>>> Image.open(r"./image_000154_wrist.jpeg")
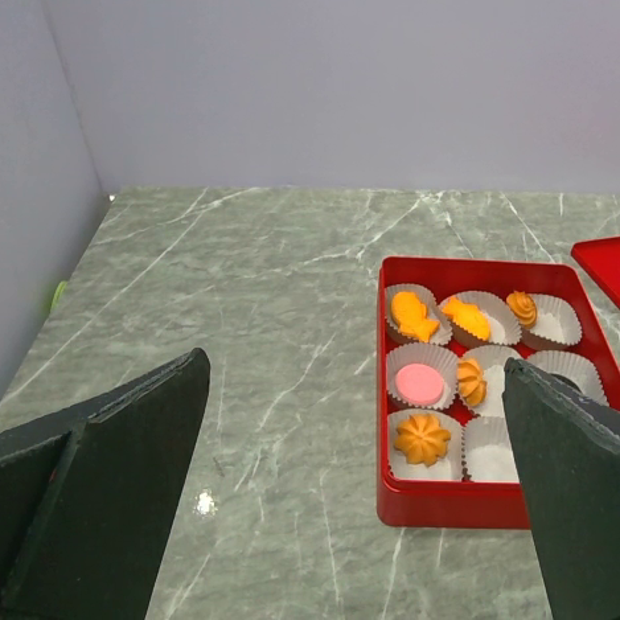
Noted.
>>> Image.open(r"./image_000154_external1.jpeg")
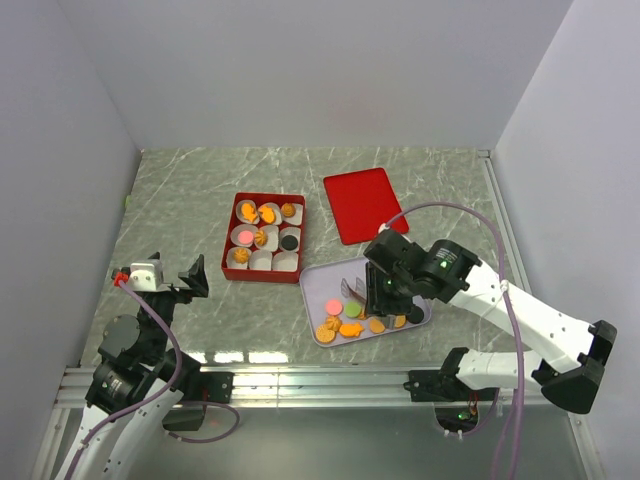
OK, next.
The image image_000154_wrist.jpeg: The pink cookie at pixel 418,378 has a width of 4.5 centimeters.
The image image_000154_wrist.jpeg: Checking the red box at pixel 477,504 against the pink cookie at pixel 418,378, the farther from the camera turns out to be the pink cookie.
